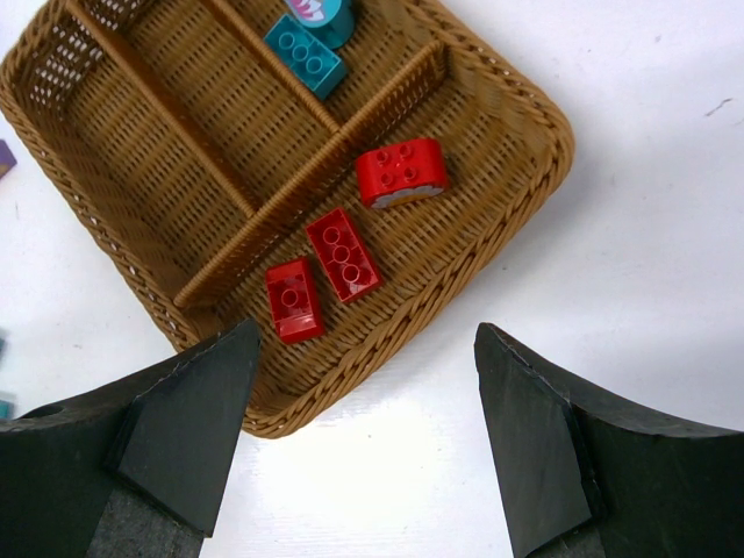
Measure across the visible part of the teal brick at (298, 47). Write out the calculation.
Actual span ≈ 7.0 cm
Edges: (275, 23), (337, 86)
Span in pixels = √((337 - 275)² + (86 - 23)²) = 88 px
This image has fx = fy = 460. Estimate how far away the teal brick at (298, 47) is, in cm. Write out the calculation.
Distance = focal length × actual span / span in pixels = 460 × 7.0 / 88 = 36.6 cm
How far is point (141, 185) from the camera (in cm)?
39.9
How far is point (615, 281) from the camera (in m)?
0.319
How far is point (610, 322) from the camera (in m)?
0.318
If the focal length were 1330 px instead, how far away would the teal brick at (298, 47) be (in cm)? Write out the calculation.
Distance = focal length × actual span / span in pixels = 1330 × 7.0 / 88 = 105.8 cm
